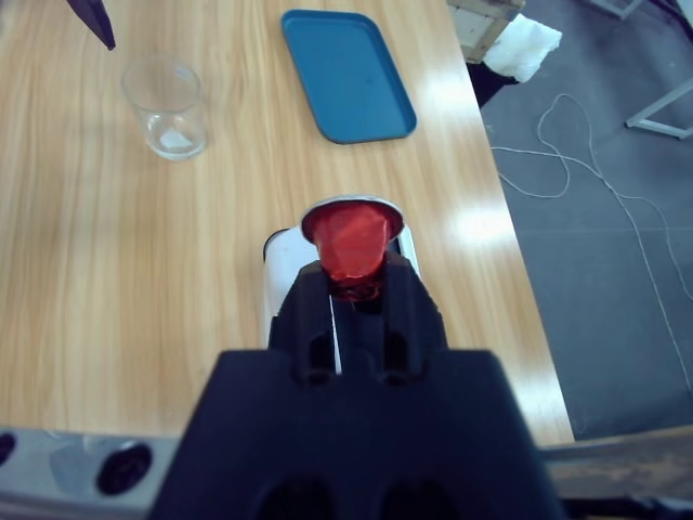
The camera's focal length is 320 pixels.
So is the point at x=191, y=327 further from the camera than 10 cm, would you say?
yes
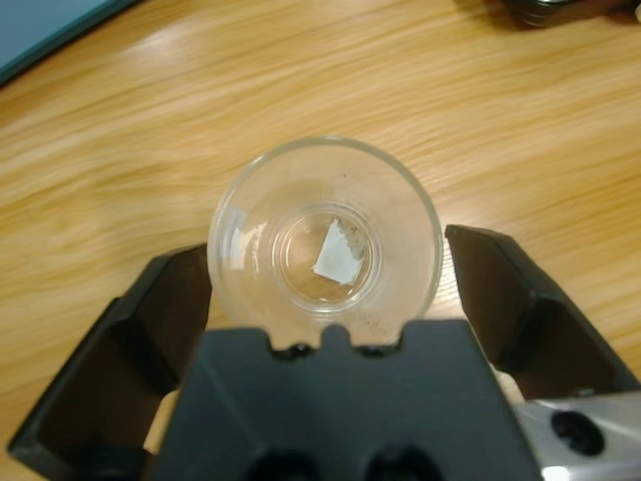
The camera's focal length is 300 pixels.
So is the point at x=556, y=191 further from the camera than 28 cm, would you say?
no
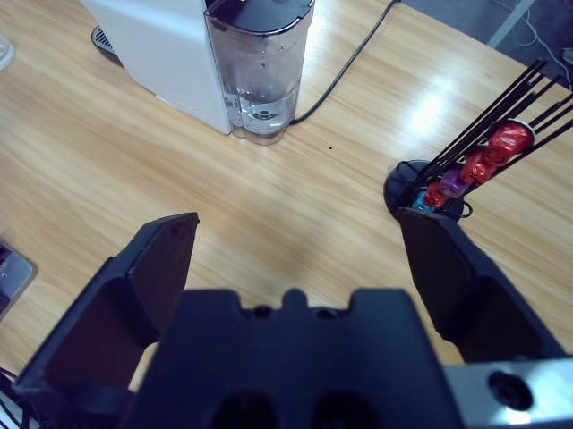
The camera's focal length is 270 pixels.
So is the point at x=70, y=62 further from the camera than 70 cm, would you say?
no
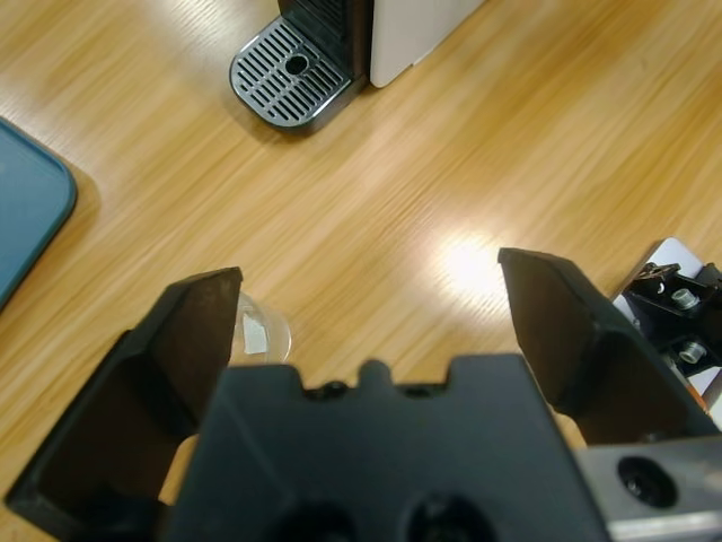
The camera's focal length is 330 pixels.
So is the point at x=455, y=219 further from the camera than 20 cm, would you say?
yes
